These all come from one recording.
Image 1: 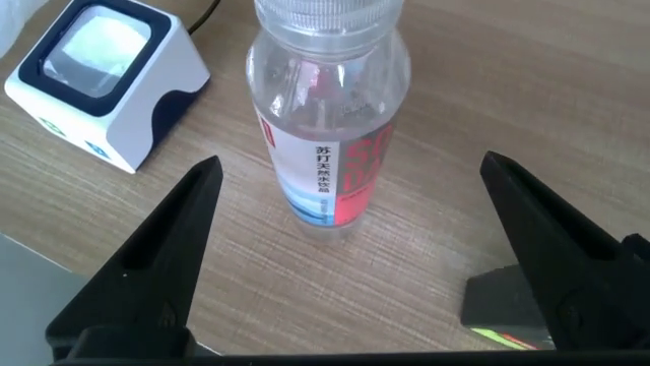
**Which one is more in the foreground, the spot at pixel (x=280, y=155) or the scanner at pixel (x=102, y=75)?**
spot at pixel (x=280, y=155)

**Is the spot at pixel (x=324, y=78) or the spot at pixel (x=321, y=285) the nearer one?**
spot at pixel (x=324, y=78)

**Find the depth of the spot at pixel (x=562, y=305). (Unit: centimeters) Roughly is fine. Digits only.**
8

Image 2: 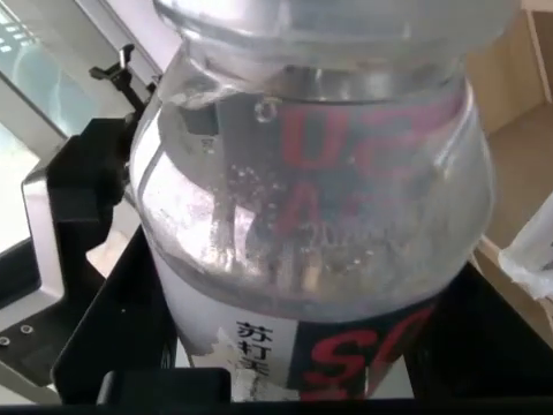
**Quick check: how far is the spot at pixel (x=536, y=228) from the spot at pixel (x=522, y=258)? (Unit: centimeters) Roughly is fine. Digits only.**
5

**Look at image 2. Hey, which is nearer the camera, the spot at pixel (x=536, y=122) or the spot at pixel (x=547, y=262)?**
spot at pixel (x=547, y=262)

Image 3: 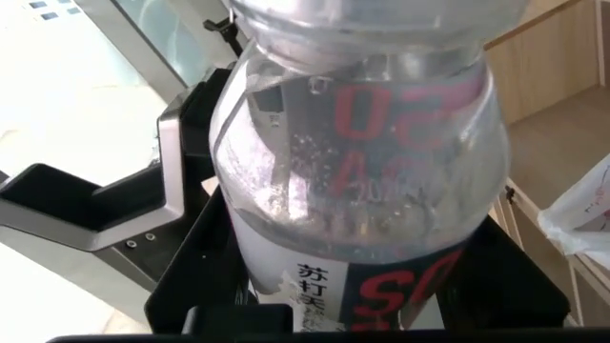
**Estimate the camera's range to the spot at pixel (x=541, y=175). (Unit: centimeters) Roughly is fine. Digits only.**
73

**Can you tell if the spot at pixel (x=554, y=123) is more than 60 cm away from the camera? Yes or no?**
yes

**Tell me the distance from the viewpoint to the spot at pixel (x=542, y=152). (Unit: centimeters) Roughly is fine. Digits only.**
77

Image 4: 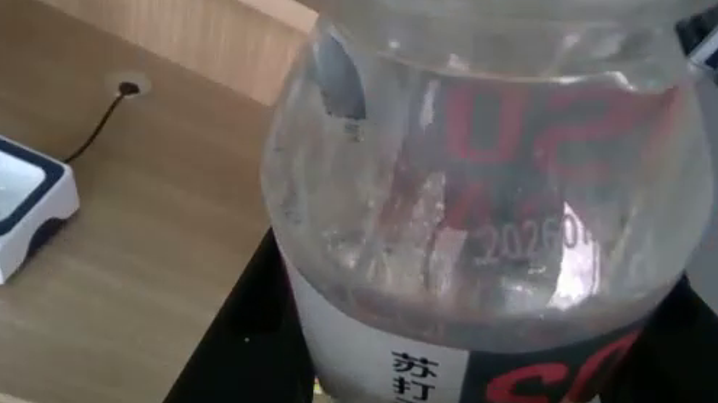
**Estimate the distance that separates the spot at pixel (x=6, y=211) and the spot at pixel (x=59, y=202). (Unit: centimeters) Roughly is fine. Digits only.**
4

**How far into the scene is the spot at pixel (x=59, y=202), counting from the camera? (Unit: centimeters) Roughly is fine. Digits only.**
47

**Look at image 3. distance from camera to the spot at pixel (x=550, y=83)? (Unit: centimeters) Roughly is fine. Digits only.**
77

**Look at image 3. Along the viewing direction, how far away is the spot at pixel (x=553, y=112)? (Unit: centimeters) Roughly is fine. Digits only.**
81

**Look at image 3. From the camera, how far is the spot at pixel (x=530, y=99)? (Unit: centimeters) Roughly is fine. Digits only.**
79

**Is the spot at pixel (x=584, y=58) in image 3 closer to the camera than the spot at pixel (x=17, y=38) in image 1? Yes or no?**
no

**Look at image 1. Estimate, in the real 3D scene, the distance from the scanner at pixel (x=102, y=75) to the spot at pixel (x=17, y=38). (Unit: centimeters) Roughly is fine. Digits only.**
14

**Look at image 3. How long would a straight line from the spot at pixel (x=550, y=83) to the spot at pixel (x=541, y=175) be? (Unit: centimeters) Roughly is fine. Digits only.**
24

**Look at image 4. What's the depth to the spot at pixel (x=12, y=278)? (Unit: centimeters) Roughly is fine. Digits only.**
47

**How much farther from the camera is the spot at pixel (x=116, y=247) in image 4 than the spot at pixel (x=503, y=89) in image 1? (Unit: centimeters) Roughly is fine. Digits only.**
24

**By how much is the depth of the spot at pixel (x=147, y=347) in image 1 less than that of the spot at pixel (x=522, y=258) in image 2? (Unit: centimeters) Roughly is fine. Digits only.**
53

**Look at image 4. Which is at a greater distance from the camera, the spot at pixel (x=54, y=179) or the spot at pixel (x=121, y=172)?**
spot at pixel (x=121, y=172)

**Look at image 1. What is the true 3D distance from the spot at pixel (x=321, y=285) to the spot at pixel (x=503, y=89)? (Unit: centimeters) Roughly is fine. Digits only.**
22

